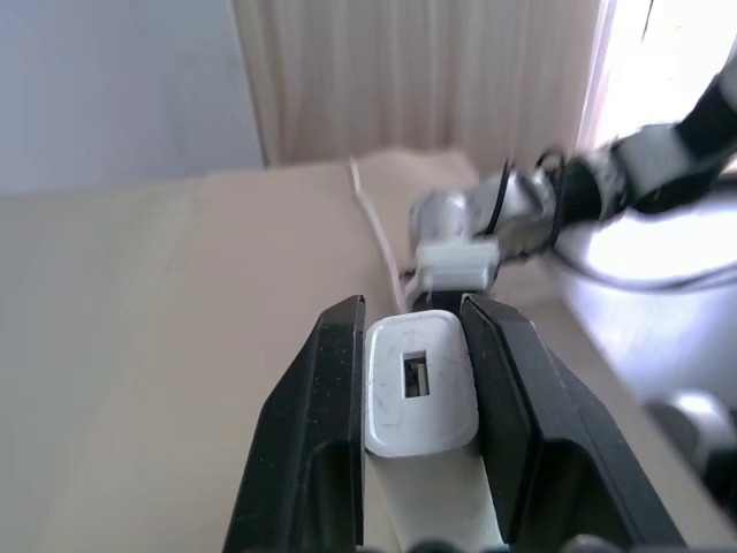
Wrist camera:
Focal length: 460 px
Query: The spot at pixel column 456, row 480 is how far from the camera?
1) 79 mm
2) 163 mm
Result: 1
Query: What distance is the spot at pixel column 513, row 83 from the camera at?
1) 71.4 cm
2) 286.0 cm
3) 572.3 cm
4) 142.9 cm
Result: 4
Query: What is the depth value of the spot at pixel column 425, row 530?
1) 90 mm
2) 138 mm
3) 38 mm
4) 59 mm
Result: 1
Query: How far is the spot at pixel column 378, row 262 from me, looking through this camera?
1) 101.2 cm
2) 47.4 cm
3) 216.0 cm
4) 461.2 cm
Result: 2
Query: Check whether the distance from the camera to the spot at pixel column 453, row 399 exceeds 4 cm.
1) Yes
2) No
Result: 1
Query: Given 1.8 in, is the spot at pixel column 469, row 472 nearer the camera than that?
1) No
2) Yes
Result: 1
